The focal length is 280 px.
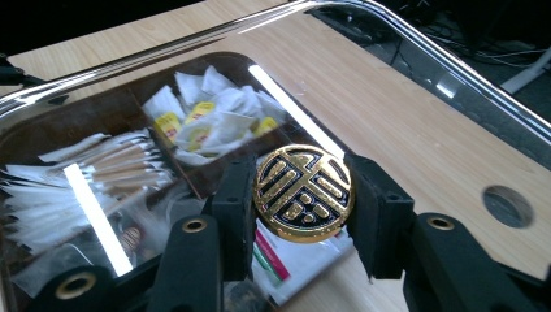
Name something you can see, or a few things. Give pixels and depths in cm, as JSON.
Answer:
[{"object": "round gold-and-black medallion knob", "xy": [303, 193], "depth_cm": 9.0}]

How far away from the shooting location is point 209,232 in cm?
6.5

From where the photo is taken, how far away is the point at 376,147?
33.3cm

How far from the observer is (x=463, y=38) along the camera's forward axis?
5.687ft

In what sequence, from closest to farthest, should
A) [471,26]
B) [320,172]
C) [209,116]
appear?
1. [320,172]
2. [209,116]
3. [471,26]

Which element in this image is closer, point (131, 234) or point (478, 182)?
point (131, 234)

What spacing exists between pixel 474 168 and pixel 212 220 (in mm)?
352

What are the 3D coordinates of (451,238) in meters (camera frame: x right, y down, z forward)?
(0.038, 0.018, 0.061)

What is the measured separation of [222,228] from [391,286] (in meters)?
0.224

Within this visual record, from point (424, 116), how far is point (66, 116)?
15.96 inches

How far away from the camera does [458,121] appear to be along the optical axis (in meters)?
0.365

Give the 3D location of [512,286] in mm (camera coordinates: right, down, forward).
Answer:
(41, 23, 49)

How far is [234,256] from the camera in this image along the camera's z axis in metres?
0.073

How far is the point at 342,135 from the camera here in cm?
34.1

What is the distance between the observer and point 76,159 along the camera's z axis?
0.258 m

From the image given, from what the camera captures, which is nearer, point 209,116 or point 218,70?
point 209,116

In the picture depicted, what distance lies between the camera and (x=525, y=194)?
0.304 m

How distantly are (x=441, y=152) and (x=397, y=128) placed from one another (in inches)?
2.27
